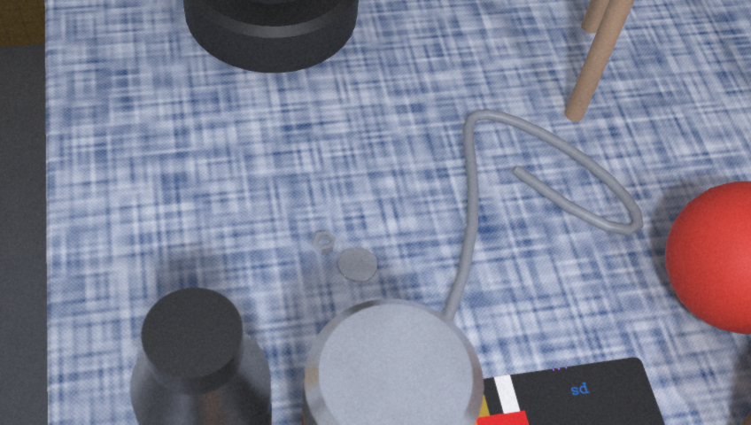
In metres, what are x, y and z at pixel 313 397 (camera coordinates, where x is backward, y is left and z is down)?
(-0.264, 0.018, 0.053)

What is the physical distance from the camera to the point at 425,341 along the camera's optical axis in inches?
10.80

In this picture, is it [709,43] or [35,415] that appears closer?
[709,43]

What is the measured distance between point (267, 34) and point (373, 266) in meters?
0.134

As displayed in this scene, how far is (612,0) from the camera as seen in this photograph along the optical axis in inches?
17.09

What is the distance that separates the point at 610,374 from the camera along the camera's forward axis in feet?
1.382

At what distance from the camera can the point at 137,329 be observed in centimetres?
41.3

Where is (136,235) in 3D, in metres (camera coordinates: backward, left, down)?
(-0.440, 0.114, 0.011)

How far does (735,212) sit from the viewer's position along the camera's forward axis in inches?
15.81

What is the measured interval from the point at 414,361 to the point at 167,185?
0.741ft

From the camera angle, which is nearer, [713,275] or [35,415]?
[713,275]

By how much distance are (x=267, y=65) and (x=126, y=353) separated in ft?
0.567

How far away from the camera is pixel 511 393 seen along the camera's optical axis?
0.412 meters

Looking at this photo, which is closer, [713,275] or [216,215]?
[713,275]

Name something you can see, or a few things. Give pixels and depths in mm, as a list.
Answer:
- coin (358, 265): 439 mm
- bottle (199, 365): 271 mm

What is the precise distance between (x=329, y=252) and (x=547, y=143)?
136 mm

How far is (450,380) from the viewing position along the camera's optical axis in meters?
0.268

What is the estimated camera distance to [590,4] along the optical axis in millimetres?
529
